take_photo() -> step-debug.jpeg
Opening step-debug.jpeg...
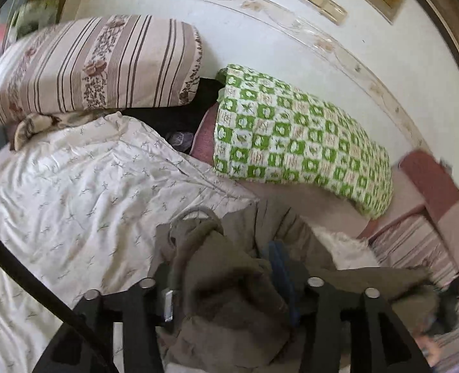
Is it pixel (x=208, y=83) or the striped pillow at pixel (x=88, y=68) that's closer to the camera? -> the striped pillow at pixel (x=88, y=68)
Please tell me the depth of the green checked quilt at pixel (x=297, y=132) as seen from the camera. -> That's 46.7 centimetres.
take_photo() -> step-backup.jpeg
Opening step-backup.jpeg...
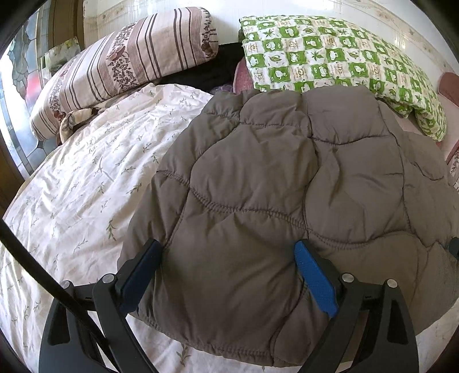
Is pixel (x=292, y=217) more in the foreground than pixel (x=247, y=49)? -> yes
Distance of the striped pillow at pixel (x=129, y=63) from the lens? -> About 32.0 centimetres from the camera.
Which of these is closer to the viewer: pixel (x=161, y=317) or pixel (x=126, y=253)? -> Pretty sure it's pixel (x=161, y=317).
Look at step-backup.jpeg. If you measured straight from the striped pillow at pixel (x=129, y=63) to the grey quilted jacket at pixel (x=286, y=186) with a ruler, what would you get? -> About 49.8 centimetres, straight-line.
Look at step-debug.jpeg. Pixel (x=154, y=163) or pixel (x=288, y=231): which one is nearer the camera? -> That would be pixel (x=288, y=231).
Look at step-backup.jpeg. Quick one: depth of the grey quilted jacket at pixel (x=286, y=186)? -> Roughly 12.3 centimetres.
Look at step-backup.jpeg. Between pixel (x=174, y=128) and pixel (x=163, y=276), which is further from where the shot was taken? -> Pixel (x=174, y=128) is further.
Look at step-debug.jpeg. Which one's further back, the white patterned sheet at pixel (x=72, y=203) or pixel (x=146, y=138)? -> My answer is pixel (x=146, y=138).
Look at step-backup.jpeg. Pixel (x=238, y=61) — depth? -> Estimated at 43.6 centimetres.
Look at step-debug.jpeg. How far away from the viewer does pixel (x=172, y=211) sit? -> Approximately 42.8 centimetres.
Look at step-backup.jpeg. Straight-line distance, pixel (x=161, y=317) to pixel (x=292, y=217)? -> Approximately 11.1 centimetres.
